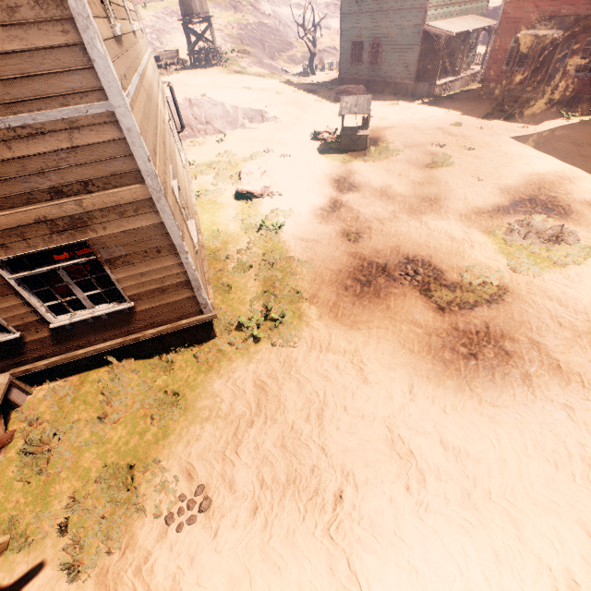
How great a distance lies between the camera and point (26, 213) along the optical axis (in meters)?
4.25

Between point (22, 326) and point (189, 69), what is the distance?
32.1 metres

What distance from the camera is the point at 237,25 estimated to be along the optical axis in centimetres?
3872

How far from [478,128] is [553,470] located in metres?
17.7

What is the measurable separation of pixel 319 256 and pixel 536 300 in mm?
5808

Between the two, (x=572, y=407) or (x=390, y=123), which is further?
(x=390, y=123)

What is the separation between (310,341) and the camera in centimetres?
709

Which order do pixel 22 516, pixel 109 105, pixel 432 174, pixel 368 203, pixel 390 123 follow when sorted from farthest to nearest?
pixel 390 123 → pixel 432 174 → pixel 368 203 → pixel 22 516 → pixel 109 105

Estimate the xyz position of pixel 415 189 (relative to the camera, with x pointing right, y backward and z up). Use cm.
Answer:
(485, -1199, 429)

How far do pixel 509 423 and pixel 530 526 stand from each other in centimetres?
155

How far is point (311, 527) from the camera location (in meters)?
4.54

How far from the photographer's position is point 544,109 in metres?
17.0

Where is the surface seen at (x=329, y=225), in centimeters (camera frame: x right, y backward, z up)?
(122, -1066, 252)

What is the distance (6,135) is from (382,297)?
756cm

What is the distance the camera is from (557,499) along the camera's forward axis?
4.55 m

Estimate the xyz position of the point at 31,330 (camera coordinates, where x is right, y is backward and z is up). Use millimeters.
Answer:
(-4883, -5473, -641)

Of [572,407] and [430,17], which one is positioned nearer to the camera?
[572,407]

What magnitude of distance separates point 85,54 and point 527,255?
1055cm

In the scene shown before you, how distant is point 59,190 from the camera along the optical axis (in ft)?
13.8

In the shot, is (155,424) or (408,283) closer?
(155,424)

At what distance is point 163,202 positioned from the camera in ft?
15.6

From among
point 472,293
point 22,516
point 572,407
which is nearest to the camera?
point 22,516

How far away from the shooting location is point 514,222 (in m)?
9.38
